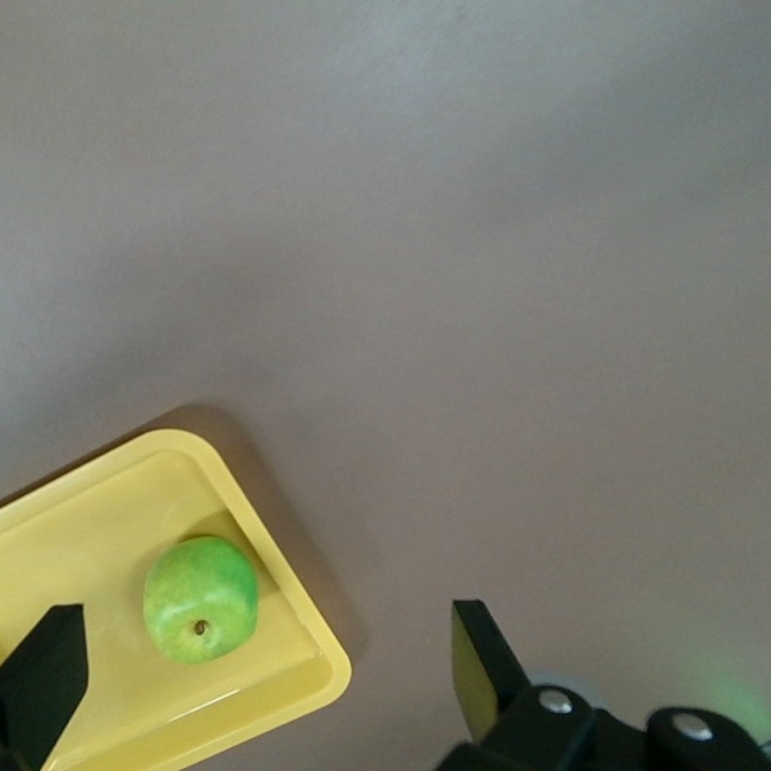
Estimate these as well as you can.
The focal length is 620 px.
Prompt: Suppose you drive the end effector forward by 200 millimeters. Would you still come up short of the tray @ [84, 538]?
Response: yes

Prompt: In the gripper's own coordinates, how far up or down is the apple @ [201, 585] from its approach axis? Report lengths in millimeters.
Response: down 93 millimeters

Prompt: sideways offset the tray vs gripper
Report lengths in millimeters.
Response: left 152 millimeters

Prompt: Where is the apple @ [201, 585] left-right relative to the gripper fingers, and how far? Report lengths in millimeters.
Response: left 57 millimeters

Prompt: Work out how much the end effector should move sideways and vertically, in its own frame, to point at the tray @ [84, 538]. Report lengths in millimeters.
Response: left 152 millimeters; down 83 millimeters

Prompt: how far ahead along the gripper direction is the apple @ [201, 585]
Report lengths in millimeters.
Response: 225 millimeters

